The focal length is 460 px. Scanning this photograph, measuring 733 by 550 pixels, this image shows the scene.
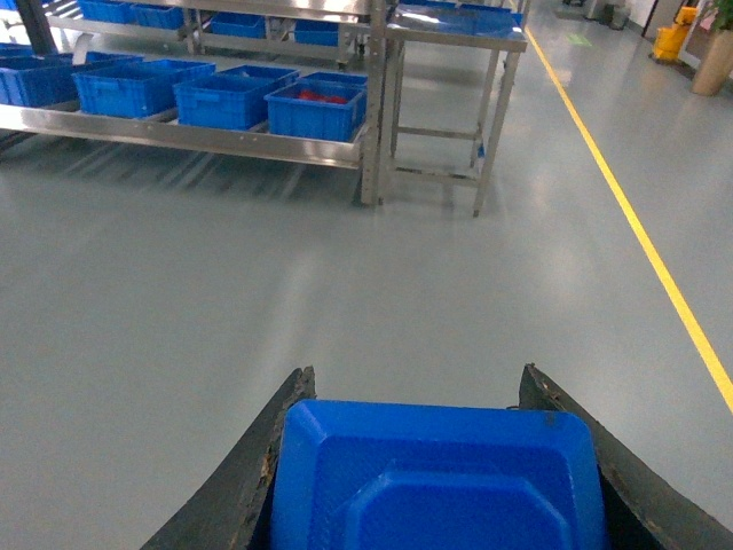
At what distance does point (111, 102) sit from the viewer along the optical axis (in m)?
2.006

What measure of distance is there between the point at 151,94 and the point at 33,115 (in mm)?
494

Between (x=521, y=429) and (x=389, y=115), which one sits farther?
(x=389, y=115)

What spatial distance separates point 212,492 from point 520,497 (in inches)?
1.65

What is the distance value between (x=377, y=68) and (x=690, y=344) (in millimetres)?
1542

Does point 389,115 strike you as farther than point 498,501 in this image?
Yes

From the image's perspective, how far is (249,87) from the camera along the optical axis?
7.411 feet

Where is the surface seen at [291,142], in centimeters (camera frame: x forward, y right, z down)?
(192.3, -34.7, -60.1)

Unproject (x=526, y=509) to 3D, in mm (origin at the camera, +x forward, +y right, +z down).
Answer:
(64, 21, 31)

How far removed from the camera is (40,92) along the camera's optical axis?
1994 mm

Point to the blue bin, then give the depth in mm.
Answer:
(315,111), 1861 mm

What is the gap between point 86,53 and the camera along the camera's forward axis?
2277mm

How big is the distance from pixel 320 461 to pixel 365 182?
2142mm

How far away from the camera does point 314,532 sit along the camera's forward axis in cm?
6.2

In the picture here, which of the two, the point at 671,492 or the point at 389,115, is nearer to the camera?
the point at 671,492

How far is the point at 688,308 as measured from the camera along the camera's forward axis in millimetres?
1788

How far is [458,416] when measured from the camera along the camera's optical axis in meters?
0.068

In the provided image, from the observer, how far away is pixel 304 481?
0.068 meters
